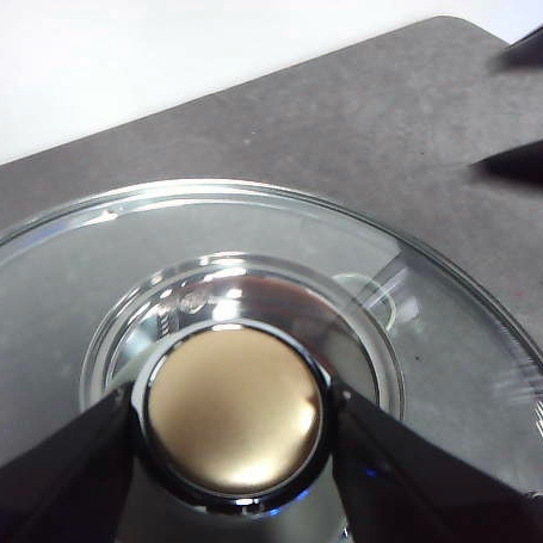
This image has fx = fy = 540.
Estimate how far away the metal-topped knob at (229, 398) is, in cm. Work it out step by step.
Actual size ≈ 3.6 cm
Opposite edges: (192, 335), (279, 483)
Apparent size = √((279 - 192)² + (483 - 335)²) = 172 px
Distance = focal length · actual size / apparent size = 540 · 3.6 / 172 = 11.3 cm
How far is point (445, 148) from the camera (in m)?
0.817
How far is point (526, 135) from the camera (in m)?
0.843
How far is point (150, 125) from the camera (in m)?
0.844
